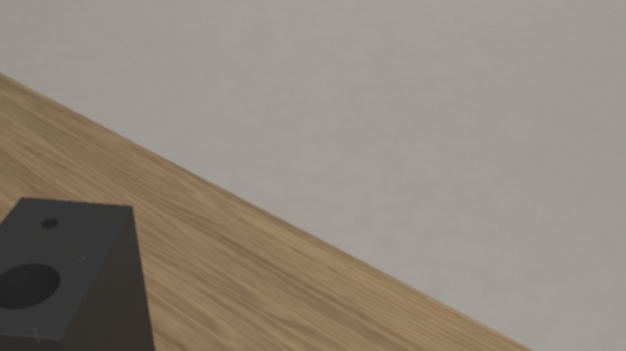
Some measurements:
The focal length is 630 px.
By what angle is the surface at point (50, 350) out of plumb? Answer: about 0 degrees
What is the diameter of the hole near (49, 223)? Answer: about 0.5 centimetres
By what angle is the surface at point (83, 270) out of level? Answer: about 0 degrees
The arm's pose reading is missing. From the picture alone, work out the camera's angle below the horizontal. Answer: about 32 degrees
